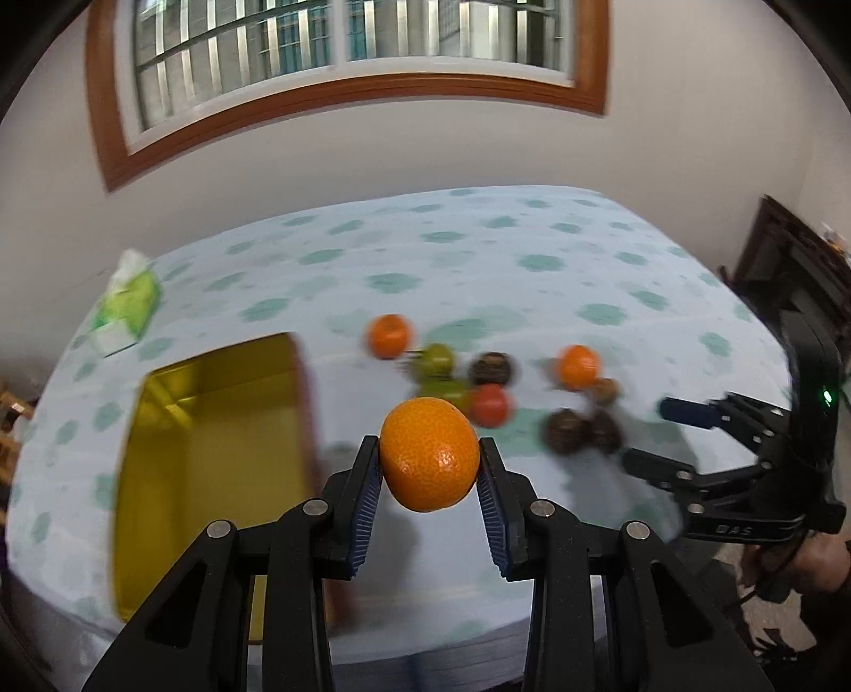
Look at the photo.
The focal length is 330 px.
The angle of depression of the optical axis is 45°.
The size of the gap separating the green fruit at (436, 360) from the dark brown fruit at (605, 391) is 4.8 inches.
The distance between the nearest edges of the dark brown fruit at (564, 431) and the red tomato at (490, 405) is 1.1 inches.
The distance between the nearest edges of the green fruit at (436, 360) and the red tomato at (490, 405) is 1.0 inches.
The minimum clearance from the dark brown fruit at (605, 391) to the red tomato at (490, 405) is 3.0 inches.
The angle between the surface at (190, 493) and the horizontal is 1°.
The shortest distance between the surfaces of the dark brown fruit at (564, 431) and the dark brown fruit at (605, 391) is 1.4 inches.
